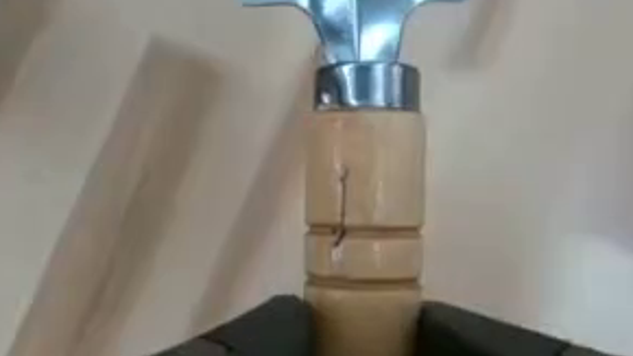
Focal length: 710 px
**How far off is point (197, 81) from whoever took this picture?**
Approx. 19.9 centimetres

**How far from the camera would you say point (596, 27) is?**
Approx. 19.4 centimetres

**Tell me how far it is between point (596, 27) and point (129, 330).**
Approx. 15.3 centimetres

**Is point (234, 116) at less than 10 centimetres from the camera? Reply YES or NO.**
NO

